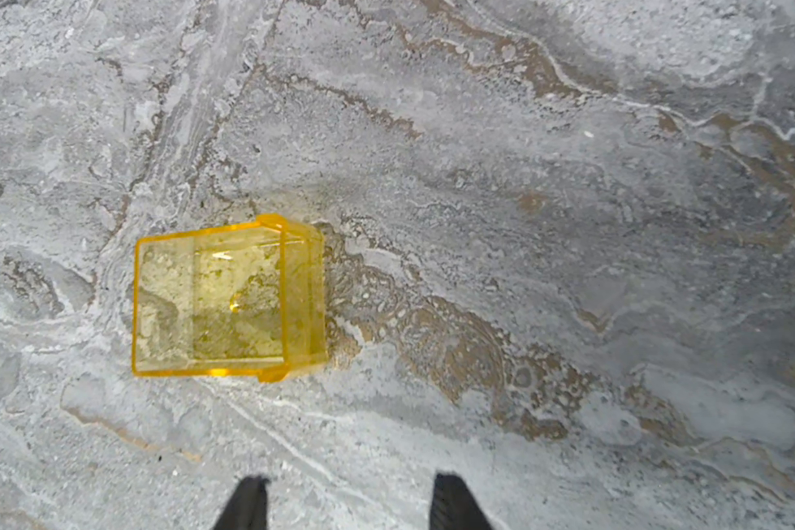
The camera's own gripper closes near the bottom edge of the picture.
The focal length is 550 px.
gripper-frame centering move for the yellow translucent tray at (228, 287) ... left: 5cm / down: 3cm
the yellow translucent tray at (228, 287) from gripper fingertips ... 12cm
